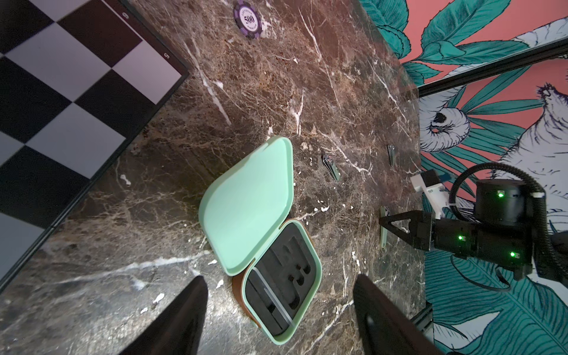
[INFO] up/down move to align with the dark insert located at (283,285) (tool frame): down 13.4 cm
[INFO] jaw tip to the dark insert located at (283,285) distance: 16.3 cm
